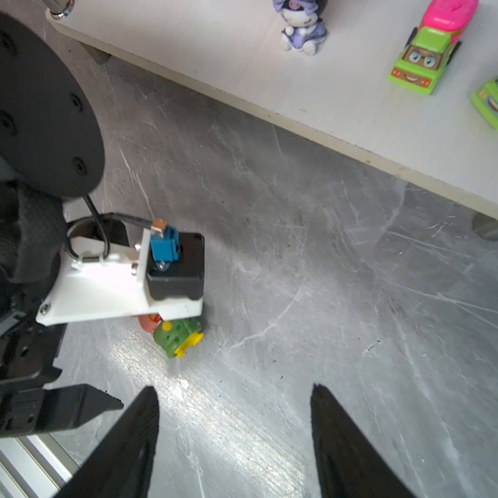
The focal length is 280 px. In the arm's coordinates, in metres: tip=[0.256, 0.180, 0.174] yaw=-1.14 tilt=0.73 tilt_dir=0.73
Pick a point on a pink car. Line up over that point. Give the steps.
Pink car: pixel (430, 52)
Spot straight below the gripper: (277, 342)
Offset right in the image ≈ 0.109 m
Offset up in the image ≈ 0.169 m
Image right, in the arm's axes = (cos(yaw), sin(yaw)) = (cos(-1.14), sin(-1.14)) = (0.418, -0.909)
Image up, in the arm's axes = (-sin(yaw), cos(yaw)) = (0.909, 0.418)
Move = offset right · image right + offset up · image up = 0.109 · (0.418, -0.909) + 0.169 · (0.909, 0.418) = (0.199, -0.028) m
Goal = tip + move = (0.256, 0.180) + (0.199, -0.028) = (0.455, 0.152) m
Distance to move = √(0.199² + (-0.028)²) = 0.201 m
Lined up before moving (within 0.02 m)? 0.201 ≥ 0.02, so no
